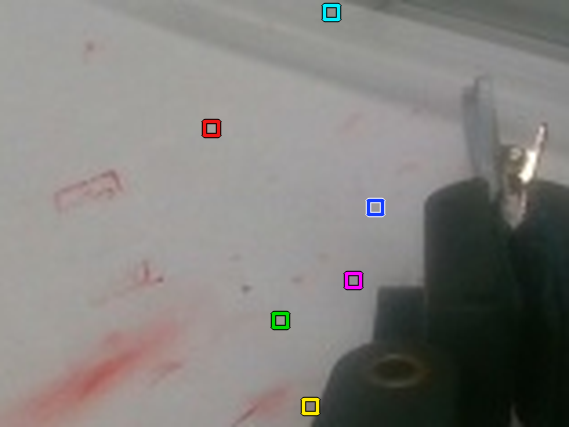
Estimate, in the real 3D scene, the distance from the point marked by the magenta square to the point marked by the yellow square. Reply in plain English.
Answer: Looks like 2.5 cm.
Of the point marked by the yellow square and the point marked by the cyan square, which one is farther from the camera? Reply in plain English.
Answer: That would be the point marked by the cyan square.
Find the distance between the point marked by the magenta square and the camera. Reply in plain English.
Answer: I'd estimate 14.6 cm.
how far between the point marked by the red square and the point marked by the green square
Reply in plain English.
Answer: Just about 5.2 cm.
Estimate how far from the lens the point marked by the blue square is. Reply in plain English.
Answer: The depth is 15.4 cm.
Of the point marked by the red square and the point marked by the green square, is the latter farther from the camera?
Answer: No.
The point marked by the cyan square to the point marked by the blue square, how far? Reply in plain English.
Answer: Close to 6.1 cm.
